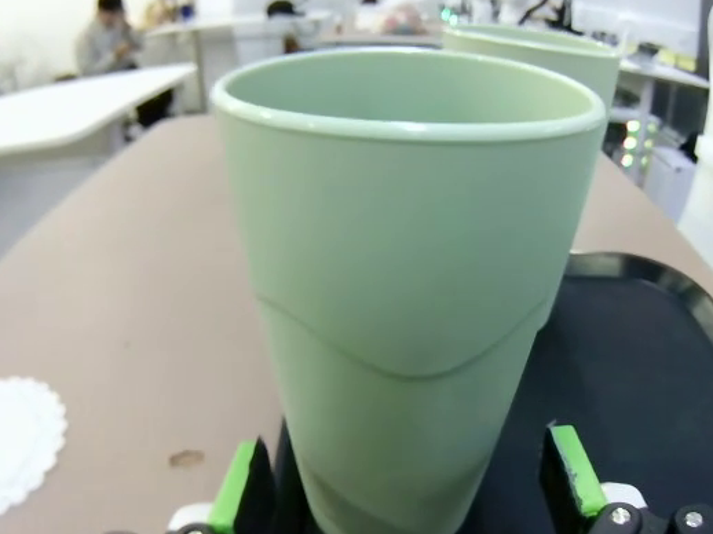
1. Not the pixel distance, the real one: how far is the surface at <65, 350> from the surface at <428, 164> (inches)?
10.8 in
2. Not the pixel distance, the real one: how far is the surface at <370, 274> from the surface at <454, 318> (inches)?
0.8 in
3. Not the pixel distance, the real one: how far is the surface at <683, 160> from the surface at <434, 445> (inches)?
86.8 in
4. How far is the surface at <454, 318> from where the picture was taken (inches)?
3.7 in
